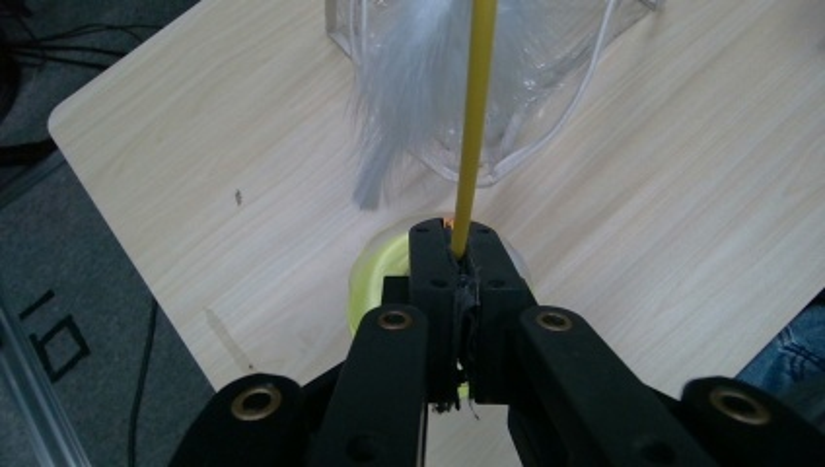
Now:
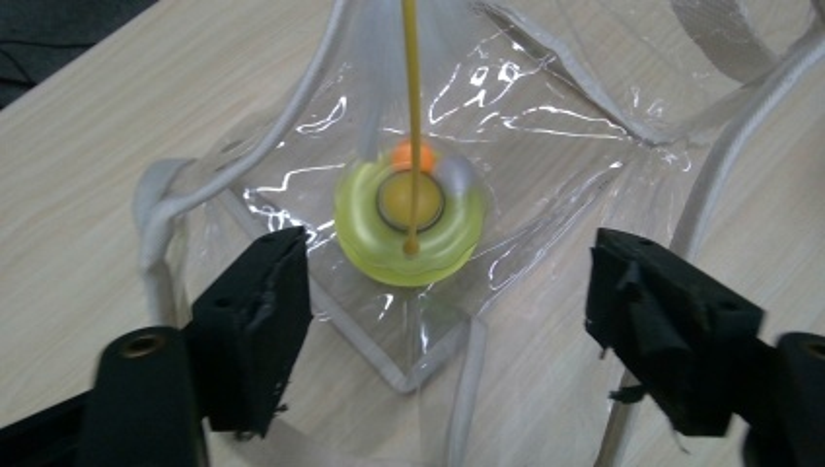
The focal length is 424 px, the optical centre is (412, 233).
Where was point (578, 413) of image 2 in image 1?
[594, 181]
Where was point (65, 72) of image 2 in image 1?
out of view
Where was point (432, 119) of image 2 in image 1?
out of view
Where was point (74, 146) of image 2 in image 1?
[246, 20]
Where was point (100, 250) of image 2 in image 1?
[263, 81]
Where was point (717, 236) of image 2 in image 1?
[705, 68]
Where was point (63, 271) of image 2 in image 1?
[240, 94]
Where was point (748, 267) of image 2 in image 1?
[730, 89]
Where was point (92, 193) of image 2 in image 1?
[257, 48]
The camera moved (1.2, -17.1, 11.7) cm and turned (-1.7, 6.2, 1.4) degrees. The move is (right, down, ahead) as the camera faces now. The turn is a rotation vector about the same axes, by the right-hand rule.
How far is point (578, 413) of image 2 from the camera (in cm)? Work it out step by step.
Same point in image 1: (594, 181)
Lens distortion: small
With the camera's turn undone = (594, 181) rotated by (1.7, -6.2, -1.4) degrees = (541, 167)
Shift in y = 167 - 413 = -246 px
Pixels from centre = 167 - 233 = -66 px
Depth = (focal length * move down - pixels from centre * move ahead) / shift = (424 * (-17.1) - (-66) * 11.7) / (-246) = (-7250.4 - (-772.2)) / (-246) = -6478.2 / (-246) = 26.3 cm
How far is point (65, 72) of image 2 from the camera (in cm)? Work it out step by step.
Same point in image 1: out of view, so can't triangulate
Depth ~ 31.1 cm
